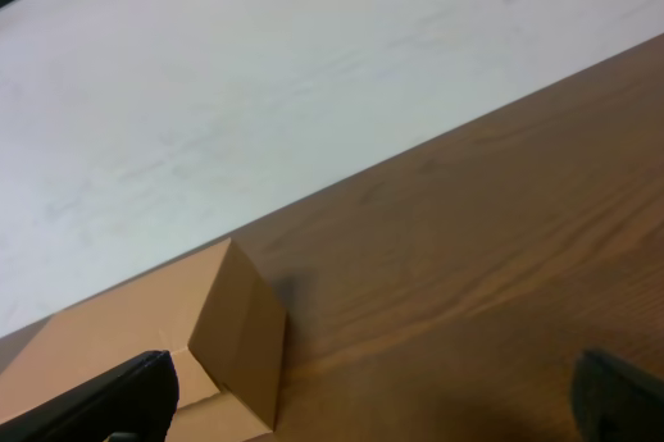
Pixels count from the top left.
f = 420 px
How far do I shift left or right to line up with the box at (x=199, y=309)?
11.9 cm left.
